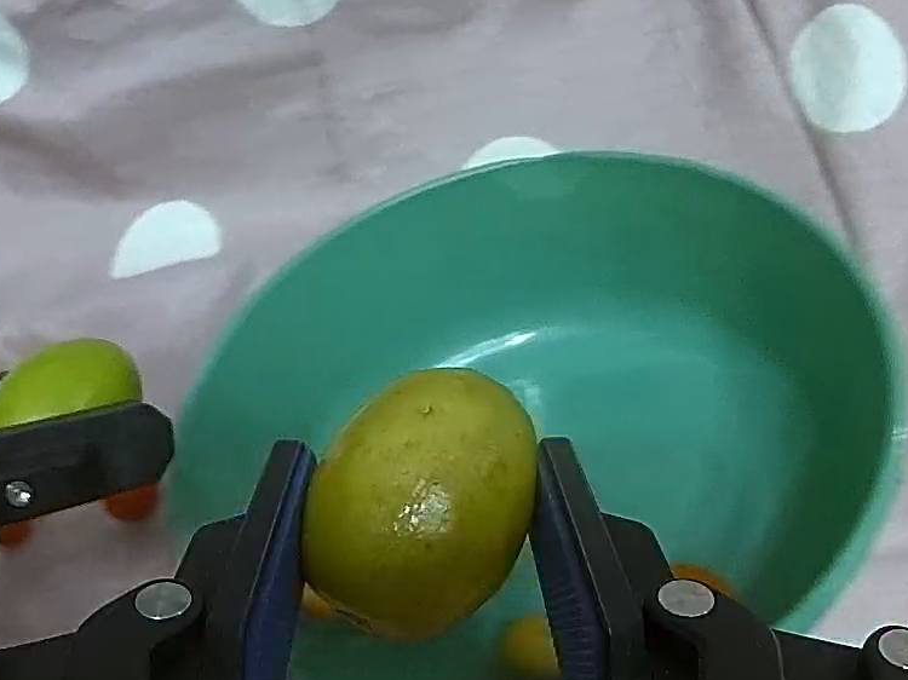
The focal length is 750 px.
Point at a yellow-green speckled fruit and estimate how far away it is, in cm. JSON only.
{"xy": [417, 513], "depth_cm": 9.6}
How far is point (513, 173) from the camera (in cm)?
27.3
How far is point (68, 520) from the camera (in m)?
0.302
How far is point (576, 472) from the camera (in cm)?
10.6
